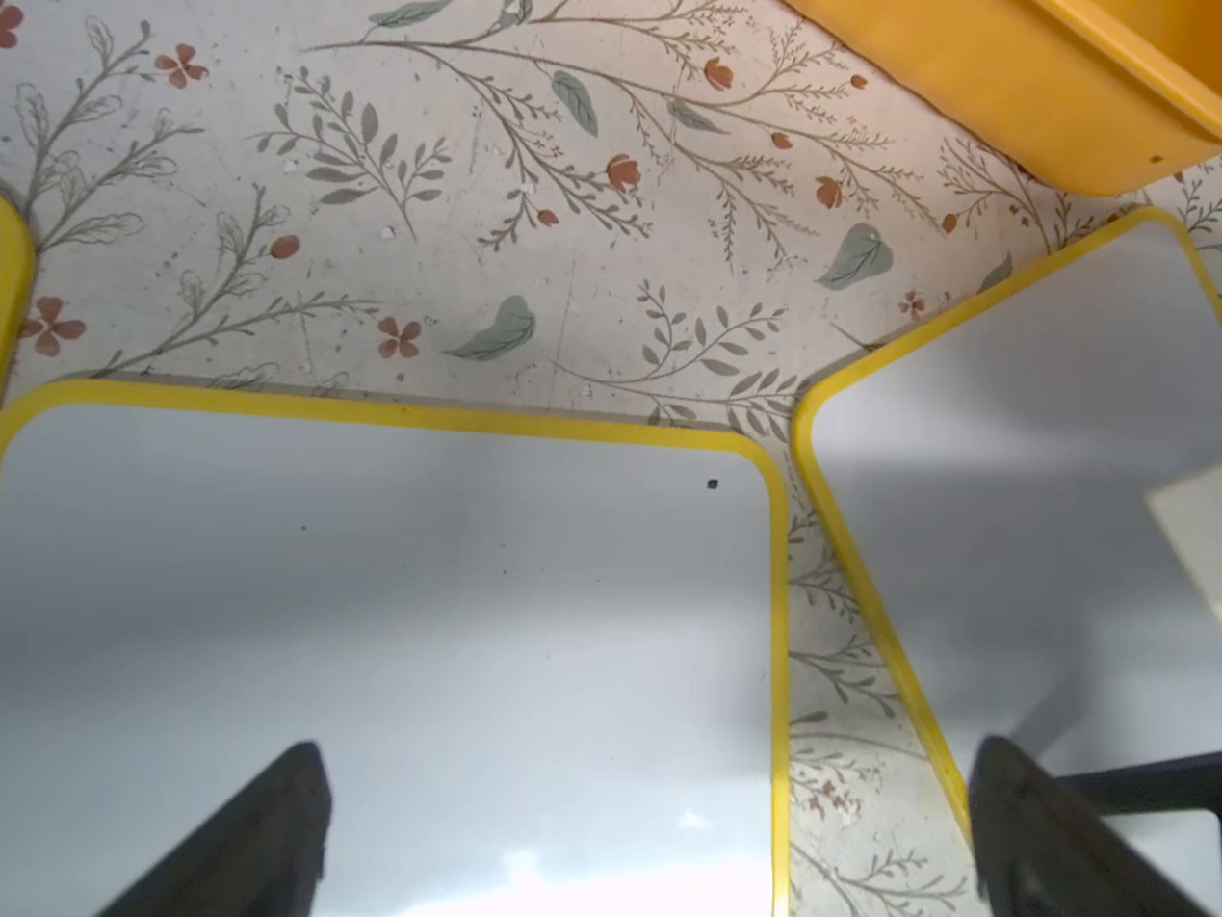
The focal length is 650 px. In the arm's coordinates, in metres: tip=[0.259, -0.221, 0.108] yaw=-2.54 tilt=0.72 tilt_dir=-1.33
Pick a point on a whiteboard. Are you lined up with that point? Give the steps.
Whiteboard: pixel (461, 596)
Where the gripper would land if lowered straight down: (545, 664)
Gap right in the image ~ -0.024 m
Gap up in the image ~ 0.019 m
Image right, in the arm's axes = (cos(yaw), sin(yaw)) = (cos(-2.54), sin(-2.54)) = (-0.824, -0.566)
Image up, in the arm's axes = (-sin(yaw), cos(yaw)) = (0.566, -0.824)
Move = gap right * image right + gap up * image up = -0.024 * (-0.824, -0.566) + 0.019 * (0.566, -0.824) = (0.031, -0.002) m
Target = tip + move = (0.259, -0.221) + (0.031, -0.002) = (0.290, -0.223) m
Length of the move = sqrt(0.031**2 + (-0.002)**2) = 0.031 m
Lined up (within 0.02 m)? 0.031 >= 0.02, so no
